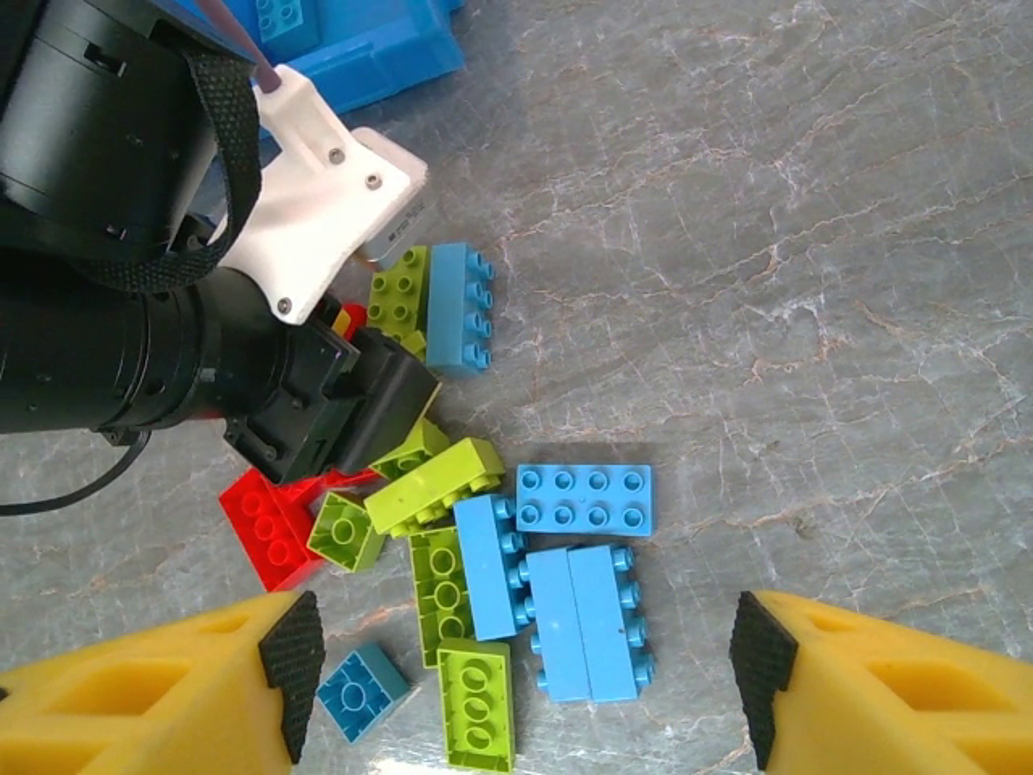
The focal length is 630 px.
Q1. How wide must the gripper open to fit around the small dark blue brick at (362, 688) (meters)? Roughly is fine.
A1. 0.04 m

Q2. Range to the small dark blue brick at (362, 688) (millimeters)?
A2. 306 mm

